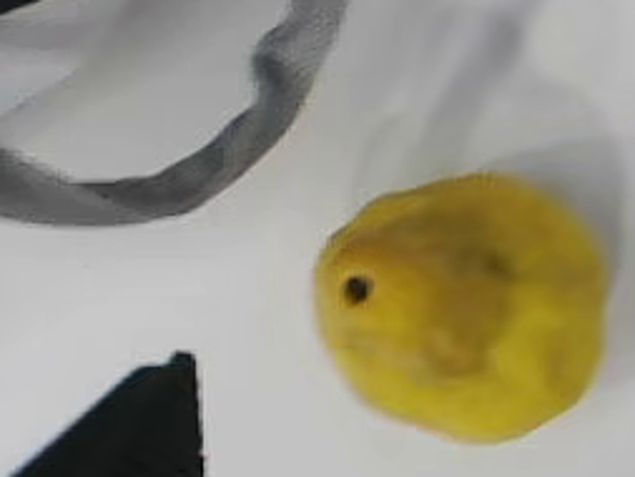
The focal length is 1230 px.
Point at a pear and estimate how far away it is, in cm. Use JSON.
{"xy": [460, 307], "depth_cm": 26.8}
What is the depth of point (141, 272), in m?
0.35
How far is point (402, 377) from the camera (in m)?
0.27
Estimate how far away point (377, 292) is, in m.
0.26
